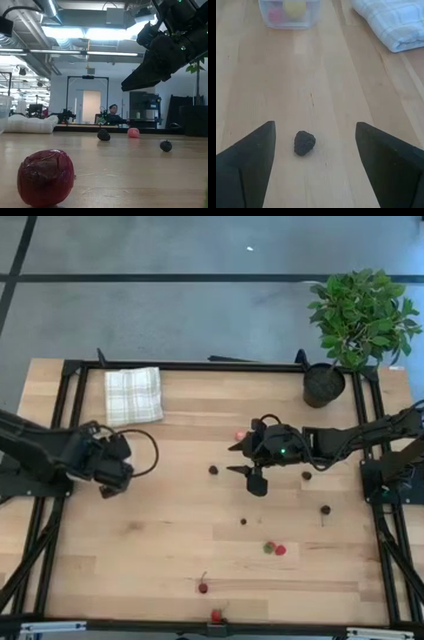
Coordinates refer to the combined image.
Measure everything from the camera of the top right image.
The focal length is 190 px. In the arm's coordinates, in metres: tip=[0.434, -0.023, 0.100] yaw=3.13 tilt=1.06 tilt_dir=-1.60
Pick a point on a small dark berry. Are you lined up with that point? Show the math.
Small dark berry: at (305, 143)
Spot straight below the gripper: (304, 189)
Error right in the picture ≈ 0.000 m
Error up in the picture ≈ 0.044 m
Picture right, in the arm's axes = (cos(yaw), sin(yaw)) = (cos(3.13), sin(3.13)) = (-1.000, 0.012)
Picture up, in the arm's axes = (-sin(yaw), cos(yaw)) = (-0.012, -1.000)
Move = error right * picture right + error up * picture up = 0.000 * (-1.000, 0.012) + 0.044 * (-0.012, -1.000) = (-0.001, -0.044) m
New position = tip + move = (0.434, -0.023) + (-0.001, -0.044) = (0.433, -0.067) m
Length of the move = sqrt((-0.001)^2 + (-0.044)^2) = 0.044 m
Lined up (within 0.02 m)? 0.044 >= 0.02, so no
